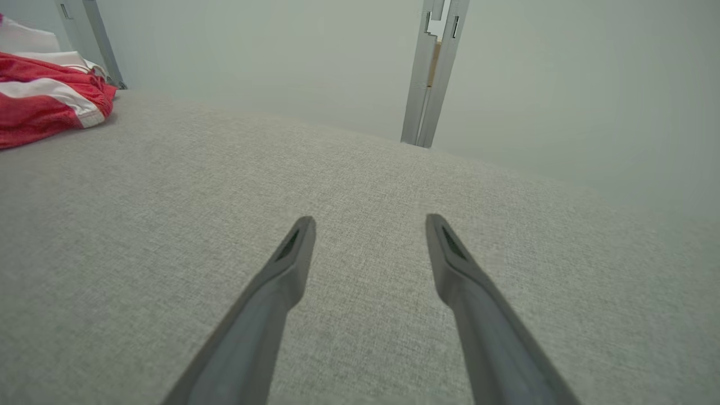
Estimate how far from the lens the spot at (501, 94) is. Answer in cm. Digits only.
53.4

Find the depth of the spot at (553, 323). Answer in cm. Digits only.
15.4

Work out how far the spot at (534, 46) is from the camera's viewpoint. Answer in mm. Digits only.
474

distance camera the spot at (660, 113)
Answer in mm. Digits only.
454

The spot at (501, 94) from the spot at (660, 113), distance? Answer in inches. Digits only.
10.4

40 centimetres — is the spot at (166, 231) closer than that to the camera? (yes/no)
Yes

